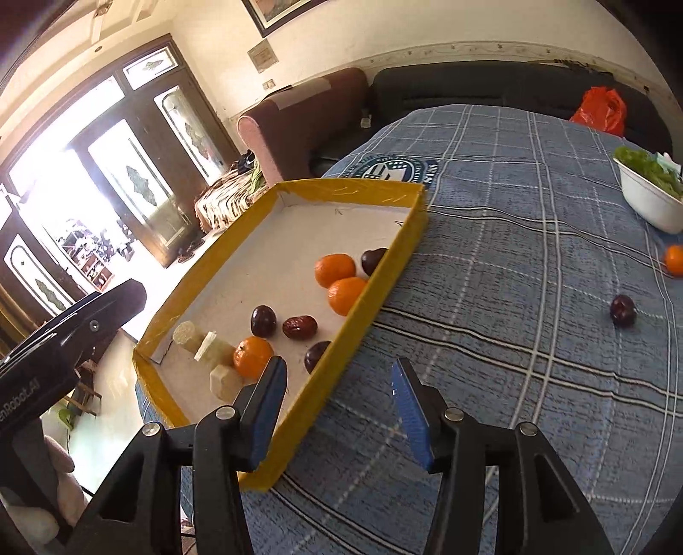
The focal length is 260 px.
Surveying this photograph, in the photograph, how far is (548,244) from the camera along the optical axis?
187 mm

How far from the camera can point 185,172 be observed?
94.39 inches

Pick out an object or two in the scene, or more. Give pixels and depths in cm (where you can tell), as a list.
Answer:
- blue plaid cloth (512, 342): 15.5 cm
- loose plum (622, 311)

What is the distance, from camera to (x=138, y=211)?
2.138 metres

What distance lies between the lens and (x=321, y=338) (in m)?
0.215

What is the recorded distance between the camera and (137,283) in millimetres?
99

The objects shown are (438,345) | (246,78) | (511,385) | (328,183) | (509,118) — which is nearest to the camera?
(511,385)

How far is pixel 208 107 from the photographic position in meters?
2.285

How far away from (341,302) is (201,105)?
3437 mm

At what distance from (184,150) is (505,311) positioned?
3272 millimetres

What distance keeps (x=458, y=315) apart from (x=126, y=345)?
2.844 m

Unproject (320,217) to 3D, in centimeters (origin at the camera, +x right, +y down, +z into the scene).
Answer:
(-2.2, -10.1, 33.1)

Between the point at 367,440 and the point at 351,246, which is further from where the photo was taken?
the point at 351,246

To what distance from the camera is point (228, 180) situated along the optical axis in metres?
2.183

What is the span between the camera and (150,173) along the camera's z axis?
2.092 metres

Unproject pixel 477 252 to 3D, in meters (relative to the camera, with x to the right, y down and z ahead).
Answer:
(0.128, -0.039, 0.215)

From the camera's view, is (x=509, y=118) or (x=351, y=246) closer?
(x=351, y=246)

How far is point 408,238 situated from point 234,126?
327.7 centimetres
